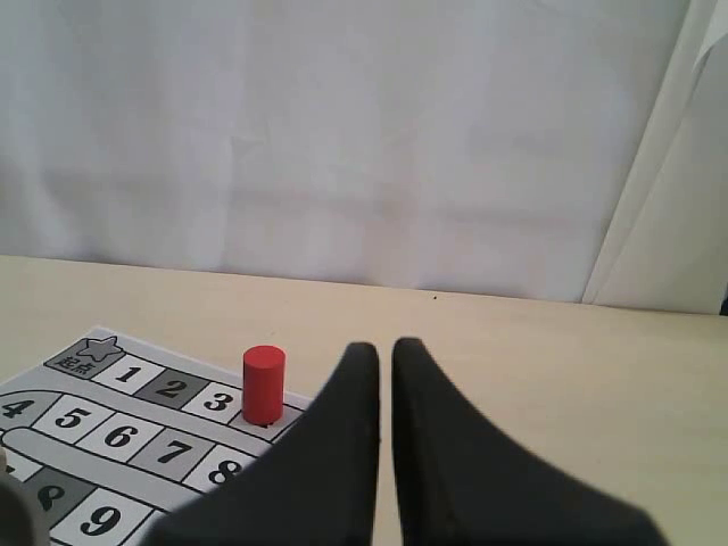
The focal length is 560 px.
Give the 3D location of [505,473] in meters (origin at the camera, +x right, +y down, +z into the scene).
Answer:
(0.017, 0.026, 0.066)

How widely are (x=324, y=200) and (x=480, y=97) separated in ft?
0.727

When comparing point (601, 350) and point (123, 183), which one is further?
point (123, 183)

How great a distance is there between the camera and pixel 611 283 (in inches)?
28.69

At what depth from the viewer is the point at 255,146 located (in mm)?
672

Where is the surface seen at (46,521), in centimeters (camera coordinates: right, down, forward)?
(-20.0, 17.2, 35.7)

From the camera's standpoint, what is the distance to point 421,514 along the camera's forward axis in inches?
2.82

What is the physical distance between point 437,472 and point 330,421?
0.066 feet

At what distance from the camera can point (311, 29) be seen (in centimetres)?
62.0

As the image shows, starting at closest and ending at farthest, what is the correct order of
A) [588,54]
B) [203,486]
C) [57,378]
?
1. [203,486]
2. [57,378]
3. [588,54]

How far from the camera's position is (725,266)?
0.715 meters

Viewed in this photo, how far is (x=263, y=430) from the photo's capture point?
17.88 inches

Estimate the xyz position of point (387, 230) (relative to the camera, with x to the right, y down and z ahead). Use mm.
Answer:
(31, -26, 713)

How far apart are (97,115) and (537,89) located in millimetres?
510

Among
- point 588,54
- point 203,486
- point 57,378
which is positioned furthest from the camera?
point 588,54

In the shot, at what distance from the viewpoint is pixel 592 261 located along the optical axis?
0.725 m

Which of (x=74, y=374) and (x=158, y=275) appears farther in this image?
(x=158, y=275)

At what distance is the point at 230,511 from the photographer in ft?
0.187

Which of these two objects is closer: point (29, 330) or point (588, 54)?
point (29, 330)

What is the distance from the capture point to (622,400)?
1.784ft

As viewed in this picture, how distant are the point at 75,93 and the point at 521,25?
1.671 ft

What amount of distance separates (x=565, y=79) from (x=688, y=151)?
6.67 inches

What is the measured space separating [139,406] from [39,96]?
1.329 feet
